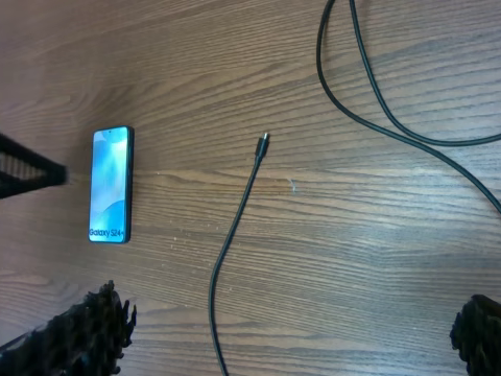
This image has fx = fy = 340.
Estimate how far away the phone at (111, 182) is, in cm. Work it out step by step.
Actual size ≈ 15.6 cm
Endpoints: (108, 242), (114, 128)
Size in pixels = sqrt((114 - 108)^2 + (242 - 128)^2) = 114 px
Depth = focal length * actual size / size in pixels = 340 * 15.6 / 114 = 46.5 cm
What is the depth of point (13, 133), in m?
0.583
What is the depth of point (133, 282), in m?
0.439
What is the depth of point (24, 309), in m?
0.531
